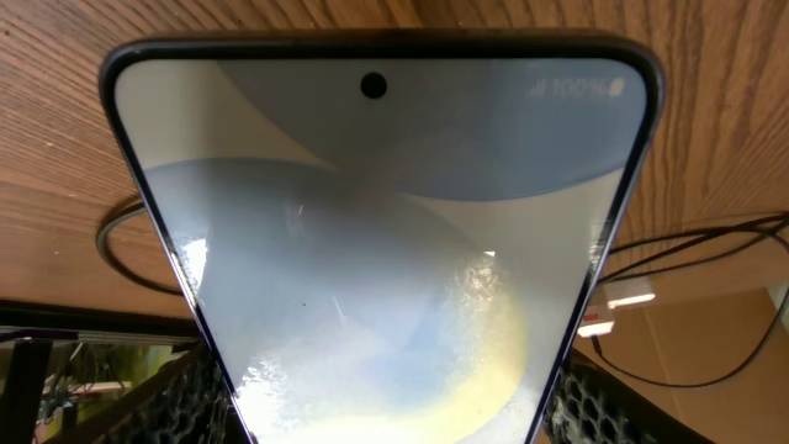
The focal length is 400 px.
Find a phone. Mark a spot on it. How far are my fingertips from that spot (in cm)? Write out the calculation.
Where the fingertips would meet: at (391, 364), depth ~ 9.5 cm
Phone: at (385, 174), depth ~ 6.3 cm
Ahead = object depth - fingertip depth = 6.3 - 9.5 = -3.2 cm
Right of the fingertips ~ -0.1 cm
Down from the fingertips ~ -4.1 cm
Total distance = sqrt(ahead**2 + right**2 + down**2) = sqrt((-3.2)**2 + (-0.1)**2 + (-4.1)**2) = 5.2 cm
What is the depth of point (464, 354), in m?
0.084
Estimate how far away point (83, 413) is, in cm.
145.0
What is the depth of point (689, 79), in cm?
14.9
